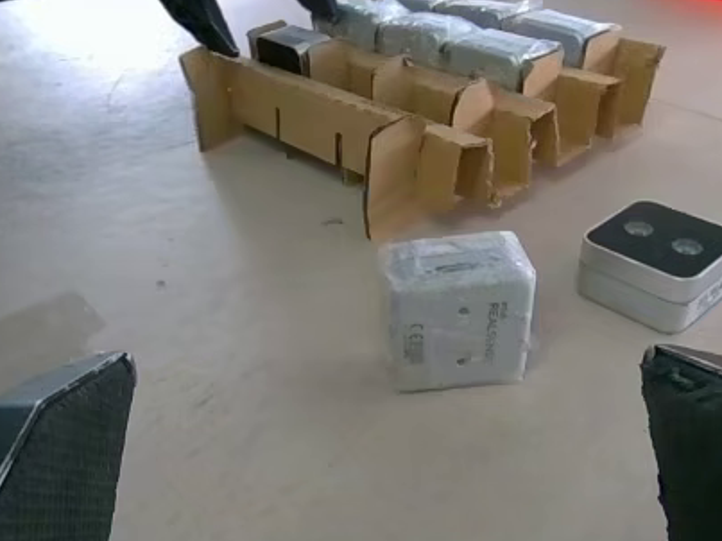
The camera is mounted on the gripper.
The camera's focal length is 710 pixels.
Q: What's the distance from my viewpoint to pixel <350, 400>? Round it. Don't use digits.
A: twenty-one centimetres
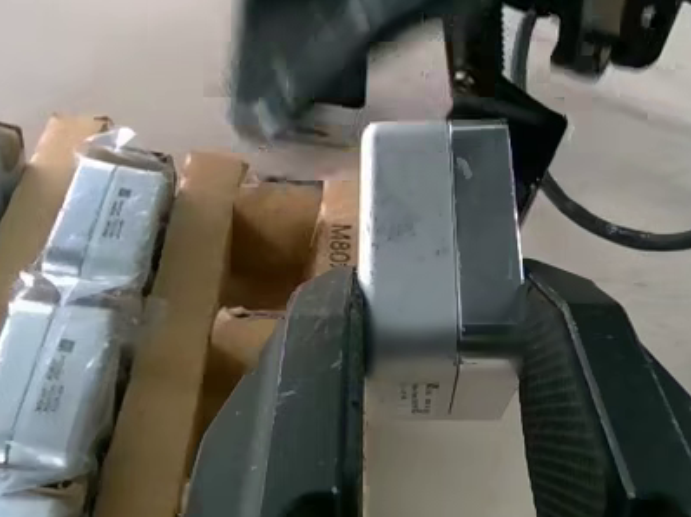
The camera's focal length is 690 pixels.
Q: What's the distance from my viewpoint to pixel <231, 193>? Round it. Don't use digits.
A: twenty-one centimetres
